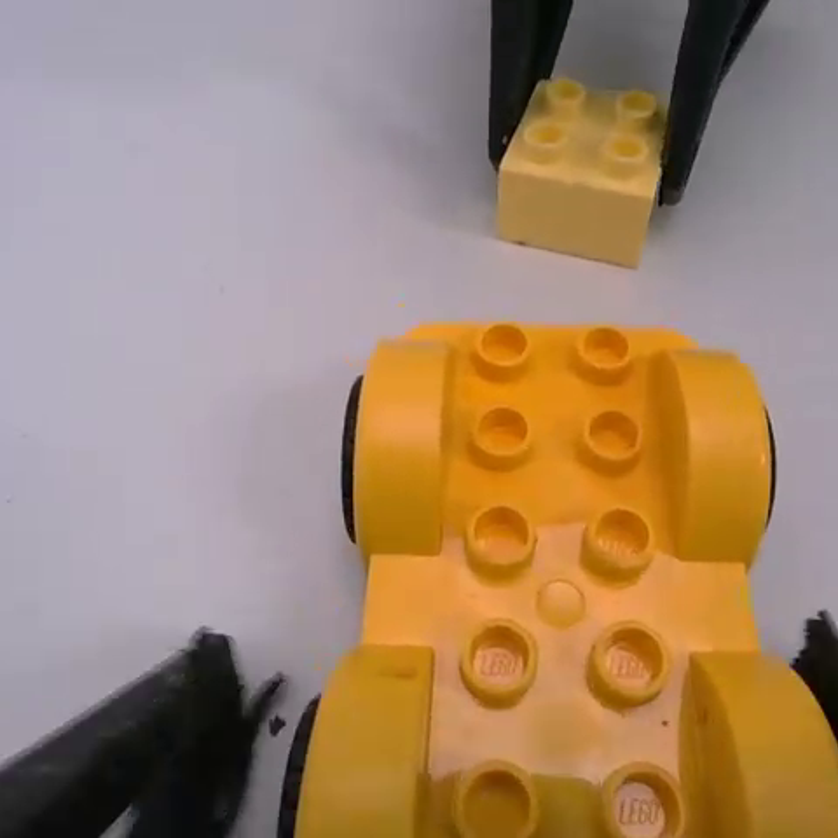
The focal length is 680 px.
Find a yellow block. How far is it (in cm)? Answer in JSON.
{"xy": [580, 166], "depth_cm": 14.2}
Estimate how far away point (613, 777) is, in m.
0.07
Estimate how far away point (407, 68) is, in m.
0.19
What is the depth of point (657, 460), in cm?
10.0
